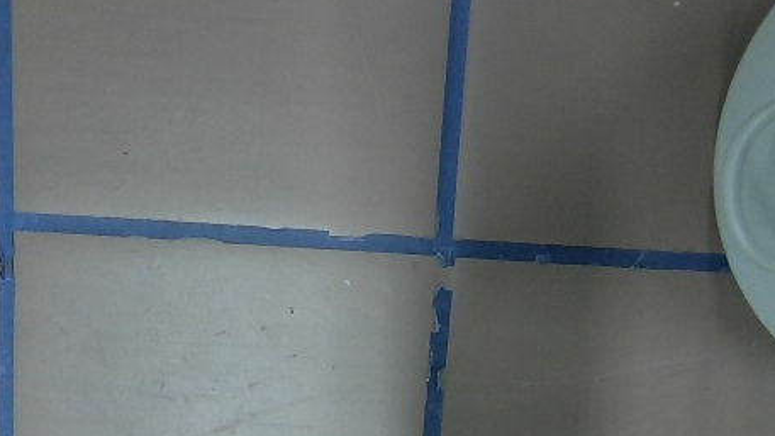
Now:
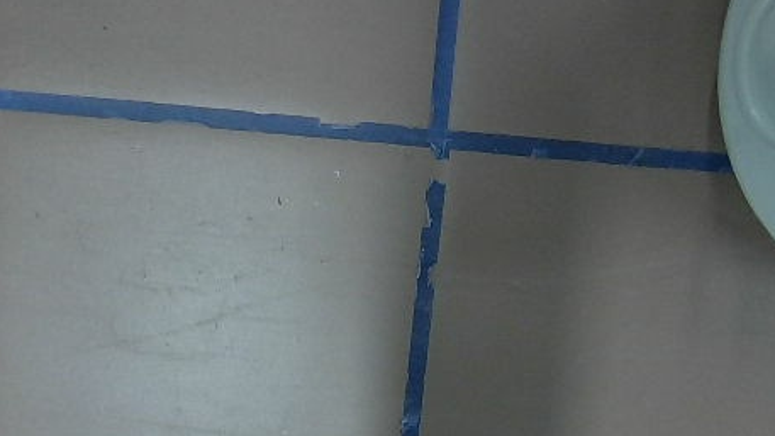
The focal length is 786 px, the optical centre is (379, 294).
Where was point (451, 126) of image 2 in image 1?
[456, 235]
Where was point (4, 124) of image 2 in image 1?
[30, 245]
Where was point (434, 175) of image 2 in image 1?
[441, 282]
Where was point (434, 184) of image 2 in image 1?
[441, 291]
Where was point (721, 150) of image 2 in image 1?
[721, 252]
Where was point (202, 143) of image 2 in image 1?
[217, 257]
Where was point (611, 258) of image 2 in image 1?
[617, 359]
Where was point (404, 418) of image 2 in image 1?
out of view
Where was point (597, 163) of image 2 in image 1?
[600, 267]
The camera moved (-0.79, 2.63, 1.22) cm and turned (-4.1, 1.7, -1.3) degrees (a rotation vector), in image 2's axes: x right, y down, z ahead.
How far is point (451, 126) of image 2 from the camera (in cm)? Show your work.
Same point in image 1: (456, 235)
Lens distortion: small
Without the rotation = (456, 235) rotated by (4.1, -1.7, 1.3) degrees = (435, 180)
Parallax in y = 180 − 126 = 54 px
Pixels from centre = 180 − 294 = -114 px
Depth = (focal length × move down − pixels from centre × move ahead) / parallax = (786 × 2.63 − (-114) × 1.22) / 54 = (2067.18 − (-139.08)) / 54 = 2206.26 / 54 = 40.9 cm
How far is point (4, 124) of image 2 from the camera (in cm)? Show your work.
Same point in image 1: (30, 245)
Lens distortion: small
Without the rotation = (30, 245) rotated by (4.1, -1.7, 1.3) degrees = (1, 179)
Parallax in y = 179 − 124 = 55 px
Pixels from centre = 179 − 294 = -115 px
Depth = (focal length × move down − pixels from centre × move ahead) / parallax = (786 × 2.63 − (-115) × 1.22) / 55 = (2067.18 − (-140.3)) / 55 = 2207.48 / 55 = 40.1 cm
